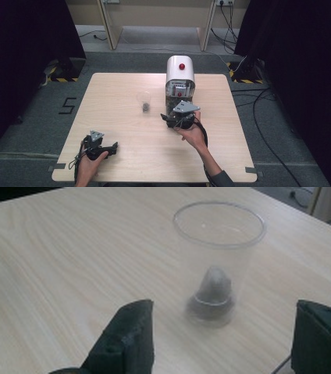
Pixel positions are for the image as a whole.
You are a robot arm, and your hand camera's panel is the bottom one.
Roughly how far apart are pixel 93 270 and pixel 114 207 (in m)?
0.144

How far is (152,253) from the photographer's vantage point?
1.210 feet

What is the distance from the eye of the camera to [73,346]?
264mm

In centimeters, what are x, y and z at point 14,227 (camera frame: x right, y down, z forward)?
(-18.6, -6.5, 40.9)

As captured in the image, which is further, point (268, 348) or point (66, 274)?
point (66, 274)

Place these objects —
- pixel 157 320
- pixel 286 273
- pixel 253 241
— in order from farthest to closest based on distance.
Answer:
pixel 286 273 → pixel 157 320 → pixel 253 241

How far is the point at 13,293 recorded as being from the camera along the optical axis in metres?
0.315

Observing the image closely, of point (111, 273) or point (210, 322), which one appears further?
point (111, 273)

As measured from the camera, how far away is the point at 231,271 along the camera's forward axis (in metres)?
0.235

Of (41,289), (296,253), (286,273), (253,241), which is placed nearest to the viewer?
(253,241)

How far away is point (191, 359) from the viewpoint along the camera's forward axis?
0.826 ft

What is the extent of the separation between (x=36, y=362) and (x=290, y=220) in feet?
1.224

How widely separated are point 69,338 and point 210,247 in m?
0.145

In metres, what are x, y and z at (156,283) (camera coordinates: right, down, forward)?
(-0.009, 0.003, 0.328)

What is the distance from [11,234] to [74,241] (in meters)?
0.078

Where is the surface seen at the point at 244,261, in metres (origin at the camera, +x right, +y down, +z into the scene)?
(0.061, -0.014, 0.233)

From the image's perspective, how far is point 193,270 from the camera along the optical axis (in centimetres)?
24.4

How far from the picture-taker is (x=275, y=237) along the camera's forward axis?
0.402m

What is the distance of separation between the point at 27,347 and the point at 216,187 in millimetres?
386

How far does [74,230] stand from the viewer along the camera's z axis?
40.5 cm

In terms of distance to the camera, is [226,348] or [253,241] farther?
[226,348]

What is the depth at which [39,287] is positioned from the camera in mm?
321

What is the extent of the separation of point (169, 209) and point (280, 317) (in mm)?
241
